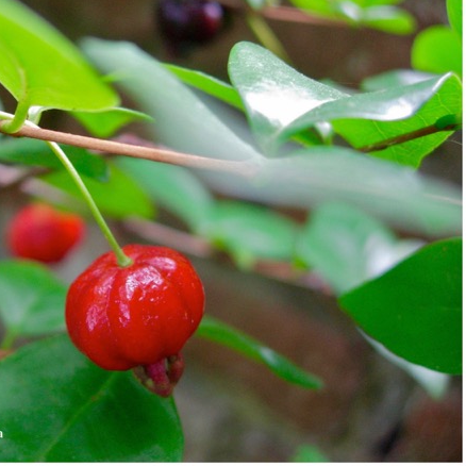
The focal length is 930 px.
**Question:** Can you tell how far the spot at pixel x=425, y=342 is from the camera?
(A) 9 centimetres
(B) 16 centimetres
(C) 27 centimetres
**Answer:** B

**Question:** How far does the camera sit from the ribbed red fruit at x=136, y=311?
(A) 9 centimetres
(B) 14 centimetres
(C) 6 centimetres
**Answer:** B

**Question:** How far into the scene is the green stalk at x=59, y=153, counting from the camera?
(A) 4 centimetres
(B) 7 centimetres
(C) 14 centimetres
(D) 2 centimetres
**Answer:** C

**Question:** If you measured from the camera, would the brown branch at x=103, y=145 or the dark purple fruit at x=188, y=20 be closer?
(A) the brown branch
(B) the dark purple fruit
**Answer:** A

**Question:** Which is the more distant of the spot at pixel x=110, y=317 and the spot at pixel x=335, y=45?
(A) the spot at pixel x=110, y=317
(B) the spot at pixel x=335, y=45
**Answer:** B

